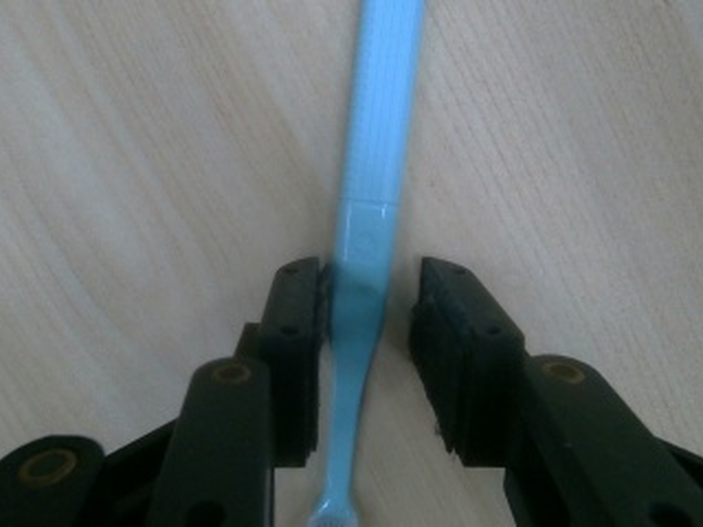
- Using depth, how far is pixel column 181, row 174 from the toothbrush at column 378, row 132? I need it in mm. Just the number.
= 44
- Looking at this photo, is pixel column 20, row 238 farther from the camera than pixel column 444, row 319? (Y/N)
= Y
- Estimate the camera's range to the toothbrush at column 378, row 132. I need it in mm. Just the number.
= 97
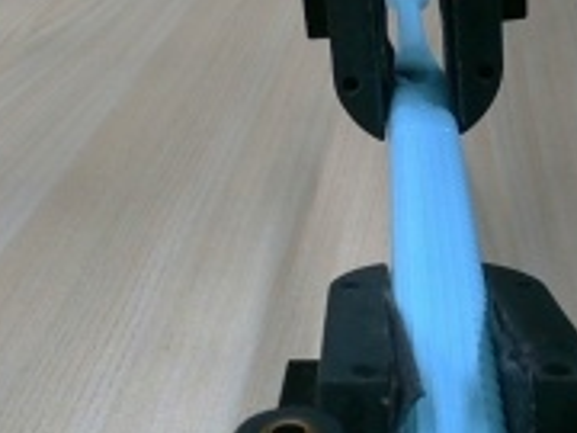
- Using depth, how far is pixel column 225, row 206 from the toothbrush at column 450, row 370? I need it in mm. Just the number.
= 145
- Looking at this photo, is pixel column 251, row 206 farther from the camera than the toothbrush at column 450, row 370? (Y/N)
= Y
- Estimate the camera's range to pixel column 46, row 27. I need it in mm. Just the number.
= 332
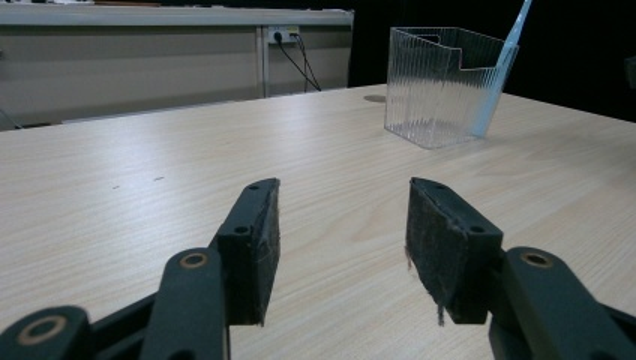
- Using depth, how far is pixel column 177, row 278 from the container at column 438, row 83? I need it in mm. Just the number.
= 310
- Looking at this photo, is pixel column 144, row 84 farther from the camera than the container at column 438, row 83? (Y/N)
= Y
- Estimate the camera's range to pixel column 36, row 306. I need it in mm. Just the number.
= 156
